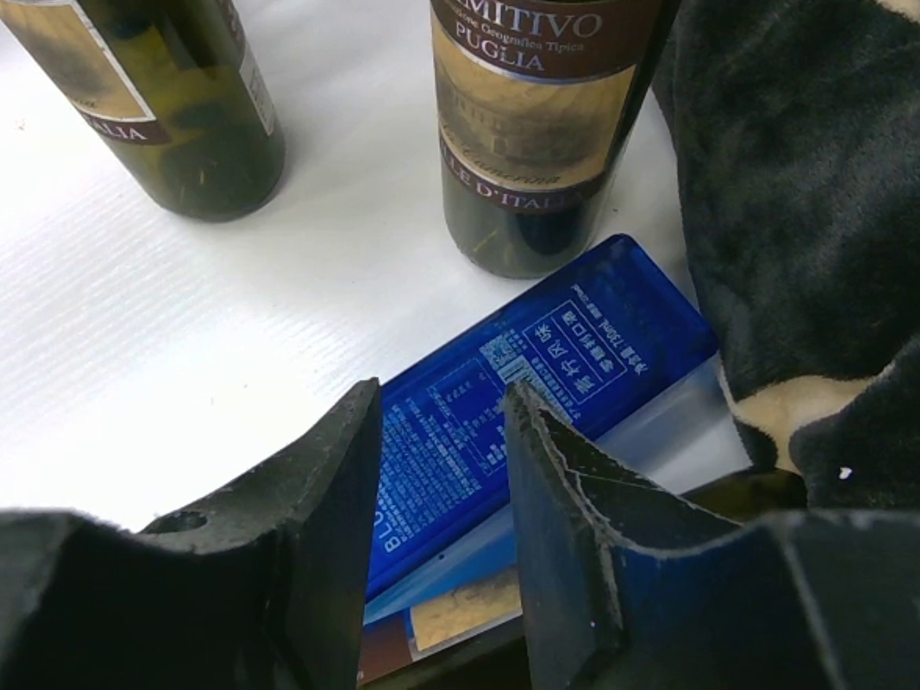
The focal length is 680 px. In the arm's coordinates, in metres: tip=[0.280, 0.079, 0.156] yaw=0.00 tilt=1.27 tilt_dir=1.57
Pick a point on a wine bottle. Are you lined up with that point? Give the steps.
Wine bottle: at (113, 5)
Where the gripper would land if it went straight down: (445, 463)
Offset right in the image ≈ -0.104 m
Offset up in the image ≈ 0.129 m
Image right, in the arm's axes = (cos(yaw), sin(yaw)) = (cos(0.00), sin(0.00)) = (1.000, 0.000)
Image up, in the arm's axes = (-sin(yaw), cos(yaw)) = (0.000, 1.000)
Move = offset right * image right + offset up * image up = -0.104 * (1.000, 0.000) + 0.129 * (0.000, 1.000) = (-0.104, 0.129) m
Goal = tip + move = (0.280, 0.079) + (-0.104, 0.129) = (0.176, 0.208) m
Length of the move = sqrt((-0.104)^2 + 0.129^2) = 0.166 m
Lined up (within 0.02 m)? 0.166 >= 0.02, so no
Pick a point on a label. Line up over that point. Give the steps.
Label: at (537, 60)
Where the gripper would land if it went straight down: (445, 463)
Offset right in the image ≈ 0.025 m
Offset up in the image ≈ 0.090 m
Image right, in the arm's axes = (cos(yaw), sin(yaw)) = (cos(0.00), sin(0.00)) = (1.000, 0.000)
Image up, in the arm's axes = (-sin(yaw), cos(yaw)) = (0.000, 1.000)
Move = offset right * image right + offset up * image up = 0.025 * (1.000, 0.000) + 0.090 * (0.000, 1.000) = (0.025, 0.090) m
Goal = tip + move = (0.280, 0.079) + (0.025, 0.090) = (0.305, 0.169) m
Length of the move = sqrt(0.025^2 + 0.090^2) = 0.093 m
Lined up before moving (within 0.02 m)? 0.093 >= 0.02, so no
